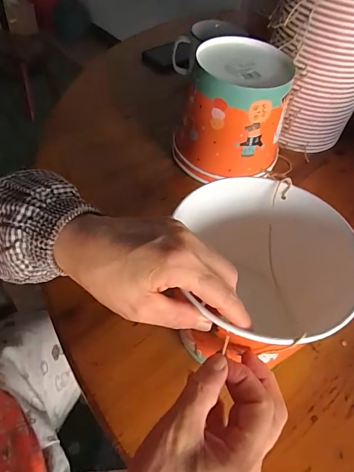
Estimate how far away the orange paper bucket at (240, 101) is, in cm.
50.8
